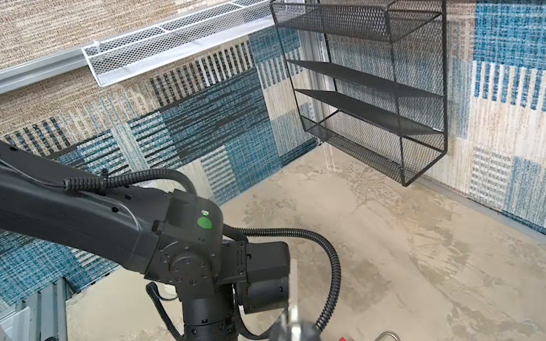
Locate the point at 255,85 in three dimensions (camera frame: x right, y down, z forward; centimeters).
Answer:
(-4.2, -20.4, 83.8)

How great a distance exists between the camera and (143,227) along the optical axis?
0.307m

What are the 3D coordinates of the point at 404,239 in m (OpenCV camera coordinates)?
(0.241, 0.118, 0.593)

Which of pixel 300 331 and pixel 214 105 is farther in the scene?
pixel 214 105

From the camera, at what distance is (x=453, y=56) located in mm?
552

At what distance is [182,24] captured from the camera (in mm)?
678

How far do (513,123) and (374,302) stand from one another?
35.4 centimetres

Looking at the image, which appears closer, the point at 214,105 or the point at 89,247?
the point at 89,247

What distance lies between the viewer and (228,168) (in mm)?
882

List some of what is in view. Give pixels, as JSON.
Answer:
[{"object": "thin metal key", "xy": [294, 314]}]

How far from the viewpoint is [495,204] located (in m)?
0.606

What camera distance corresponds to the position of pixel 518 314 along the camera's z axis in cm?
44.2

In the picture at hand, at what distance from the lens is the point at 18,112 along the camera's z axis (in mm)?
622

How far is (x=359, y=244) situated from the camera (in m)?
0.613

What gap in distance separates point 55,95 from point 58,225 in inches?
17.35

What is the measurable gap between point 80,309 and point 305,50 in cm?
74.1

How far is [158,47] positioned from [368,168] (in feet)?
1.696

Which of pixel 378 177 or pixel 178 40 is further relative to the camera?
pixel 378 177
